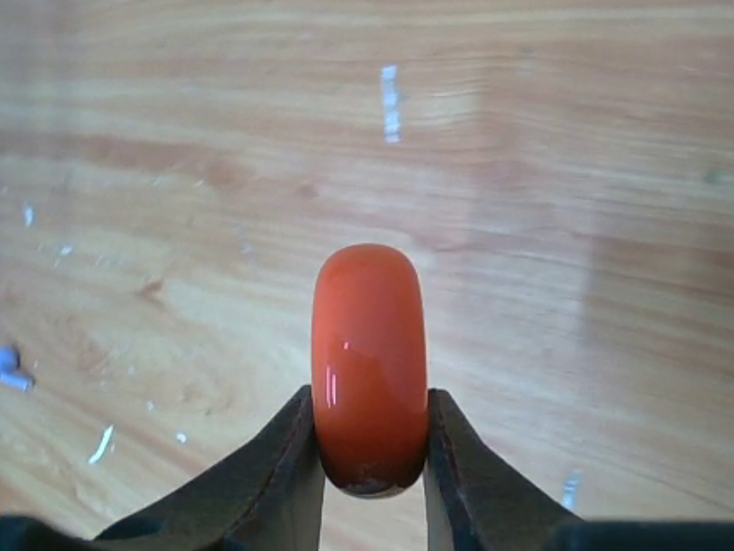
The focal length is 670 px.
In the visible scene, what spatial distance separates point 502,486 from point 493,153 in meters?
0.141

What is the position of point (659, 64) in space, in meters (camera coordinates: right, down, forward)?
(0.079, -0.057, 0.179)

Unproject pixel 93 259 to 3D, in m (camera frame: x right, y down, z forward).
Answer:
(-0.140, -0.008, 0.351)

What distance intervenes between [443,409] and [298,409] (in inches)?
1.11

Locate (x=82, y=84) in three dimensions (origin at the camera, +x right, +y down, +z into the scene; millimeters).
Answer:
(-141, -94, 345)

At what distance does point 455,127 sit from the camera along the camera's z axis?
21.8cm

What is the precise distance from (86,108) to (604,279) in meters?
0.272

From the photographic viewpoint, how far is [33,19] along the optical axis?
0.367m

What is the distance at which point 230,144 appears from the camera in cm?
28.3

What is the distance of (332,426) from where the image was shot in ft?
0.392

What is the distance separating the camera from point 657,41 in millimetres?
179

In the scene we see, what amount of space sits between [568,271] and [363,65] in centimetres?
10.4

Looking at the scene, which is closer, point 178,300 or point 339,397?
point 339,397

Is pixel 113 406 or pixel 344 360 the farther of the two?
pixel 113 406

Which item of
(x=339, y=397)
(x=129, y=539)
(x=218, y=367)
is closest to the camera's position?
(x=129, y=539)

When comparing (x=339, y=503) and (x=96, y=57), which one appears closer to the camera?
(x=339, y=503)

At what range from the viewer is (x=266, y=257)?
0.901ft

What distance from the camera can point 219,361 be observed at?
0.297 metres

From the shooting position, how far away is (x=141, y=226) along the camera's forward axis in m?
0.324

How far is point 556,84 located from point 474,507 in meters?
0.150

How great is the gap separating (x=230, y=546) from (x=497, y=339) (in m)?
0.159

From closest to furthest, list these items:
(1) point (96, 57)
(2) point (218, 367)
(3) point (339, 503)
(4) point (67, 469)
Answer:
(3) point (339, 503), (2) point (218, 367), (1) point (96, 57), (4) point (67, 469)

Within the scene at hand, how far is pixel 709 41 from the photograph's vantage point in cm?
17.1
